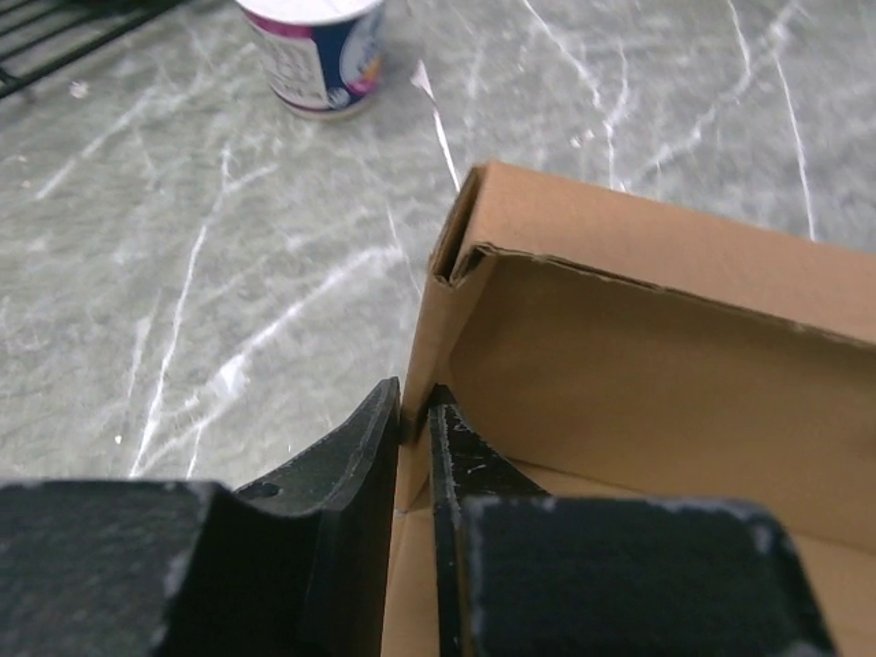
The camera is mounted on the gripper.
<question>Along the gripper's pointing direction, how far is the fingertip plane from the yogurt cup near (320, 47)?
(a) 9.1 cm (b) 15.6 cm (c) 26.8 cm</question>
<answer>(b)</answer>
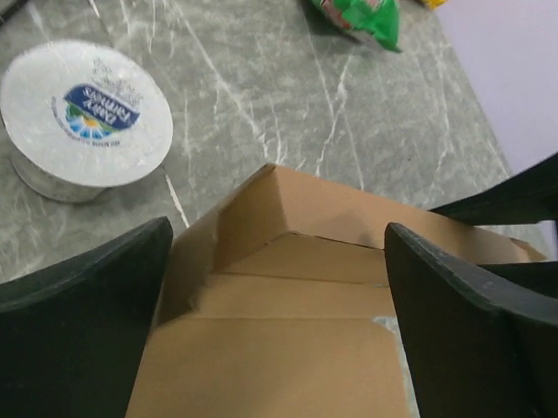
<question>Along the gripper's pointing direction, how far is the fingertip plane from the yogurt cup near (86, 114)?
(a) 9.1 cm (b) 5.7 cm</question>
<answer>(b)</answer>
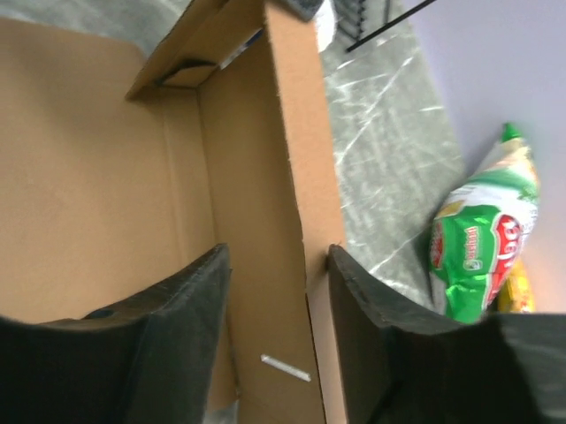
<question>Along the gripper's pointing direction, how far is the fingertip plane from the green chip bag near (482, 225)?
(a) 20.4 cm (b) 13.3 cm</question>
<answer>(b)</answer>
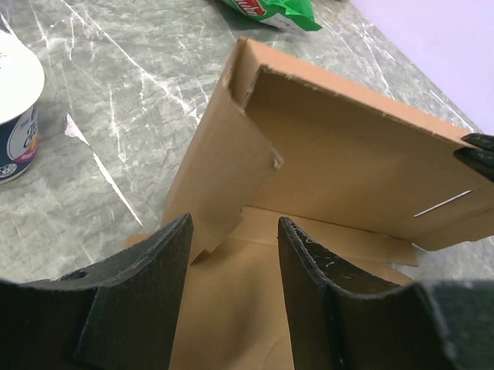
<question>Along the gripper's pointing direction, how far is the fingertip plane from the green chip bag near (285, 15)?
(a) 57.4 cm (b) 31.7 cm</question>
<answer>(b)</answer>
